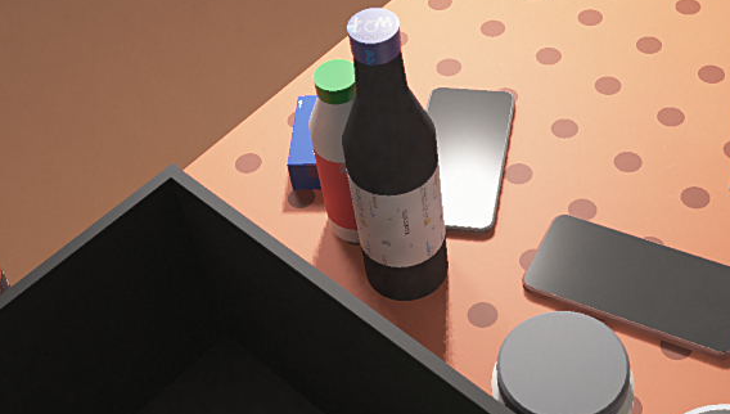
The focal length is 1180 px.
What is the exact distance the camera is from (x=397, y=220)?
0.765 m

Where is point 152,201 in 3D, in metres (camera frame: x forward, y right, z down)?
(0.701, -0.125, -0.003)

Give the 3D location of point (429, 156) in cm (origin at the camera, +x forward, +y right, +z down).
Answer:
(73.8, 4.1, -3.2)

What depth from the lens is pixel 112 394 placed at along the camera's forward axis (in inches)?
30.17

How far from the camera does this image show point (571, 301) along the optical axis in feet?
2.652

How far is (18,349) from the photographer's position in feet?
2.230

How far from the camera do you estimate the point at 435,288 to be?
0.835 metres

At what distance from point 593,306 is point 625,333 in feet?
0.092

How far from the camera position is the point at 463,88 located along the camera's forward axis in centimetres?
96.3

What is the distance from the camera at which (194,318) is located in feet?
2.596

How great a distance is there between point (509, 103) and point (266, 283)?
319mm

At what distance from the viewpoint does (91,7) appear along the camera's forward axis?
257.7 cm

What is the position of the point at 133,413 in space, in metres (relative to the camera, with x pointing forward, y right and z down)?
(0.794, -0.154, 0.137)

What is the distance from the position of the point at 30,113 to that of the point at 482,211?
1703mm

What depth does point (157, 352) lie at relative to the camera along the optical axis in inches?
30.70
